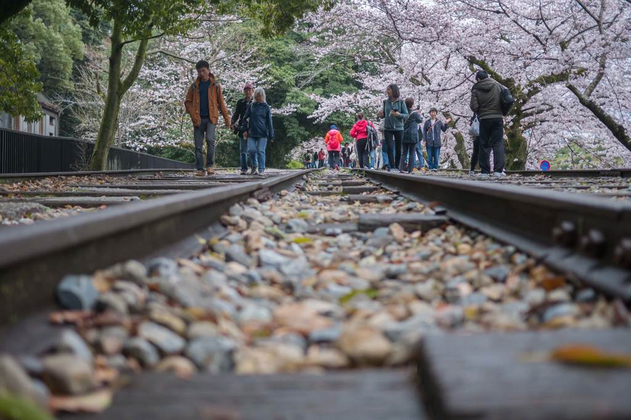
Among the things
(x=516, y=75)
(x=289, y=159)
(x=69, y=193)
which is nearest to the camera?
(x=69, y=193)

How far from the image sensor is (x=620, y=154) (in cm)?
2944

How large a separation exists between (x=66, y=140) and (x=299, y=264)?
16.5m

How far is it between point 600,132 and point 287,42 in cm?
2348

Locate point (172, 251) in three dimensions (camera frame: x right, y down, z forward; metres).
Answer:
(-0.62, 0.18, 2.53)

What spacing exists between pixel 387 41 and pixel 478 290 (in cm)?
2883

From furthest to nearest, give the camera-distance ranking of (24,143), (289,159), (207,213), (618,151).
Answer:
(289,159) > (618,151) > (24,143) > (207,213)

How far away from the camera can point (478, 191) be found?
350 cm

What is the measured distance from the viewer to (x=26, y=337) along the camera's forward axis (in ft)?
4.38

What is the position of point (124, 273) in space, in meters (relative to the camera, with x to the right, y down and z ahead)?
(-0.61, 0.21, 1.89)

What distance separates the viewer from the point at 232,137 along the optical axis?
3653cm

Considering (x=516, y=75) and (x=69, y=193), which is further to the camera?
(x=516, y=75)

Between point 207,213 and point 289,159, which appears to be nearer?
point 207,213

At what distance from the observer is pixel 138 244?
7.26ft

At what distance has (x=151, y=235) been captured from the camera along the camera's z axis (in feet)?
7.79

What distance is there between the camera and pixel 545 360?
1095 mm

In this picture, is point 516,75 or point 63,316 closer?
point 63,316

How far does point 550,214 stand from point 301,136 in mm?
40023

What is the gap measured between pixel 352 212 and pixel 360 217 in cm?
70

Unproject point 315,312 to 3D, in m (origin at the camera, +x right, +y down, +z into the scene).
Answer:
(0.00, 0.31, 1.80)

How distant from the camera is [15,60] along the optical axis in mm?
11516

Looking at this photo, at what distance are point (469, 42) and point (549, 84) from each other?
3.19m

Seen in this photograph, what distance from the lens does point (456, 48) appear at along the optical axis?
69.1ft
